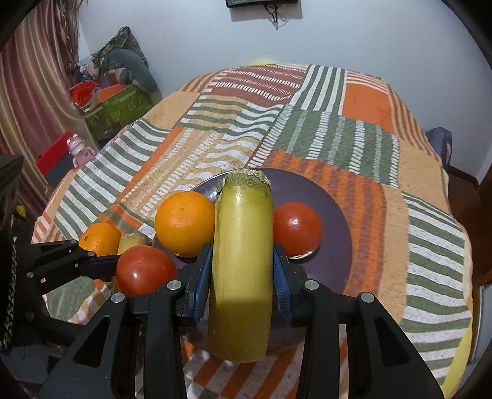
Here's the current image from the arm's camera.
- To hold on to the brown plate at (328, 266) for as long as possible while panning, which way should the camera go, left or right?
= right
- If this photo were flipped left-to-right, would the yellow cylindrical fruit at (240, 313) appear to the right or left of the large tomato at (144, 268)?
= left
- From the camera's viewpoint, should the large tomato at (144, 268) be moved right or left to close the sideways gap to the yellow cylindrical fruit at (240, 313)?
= right
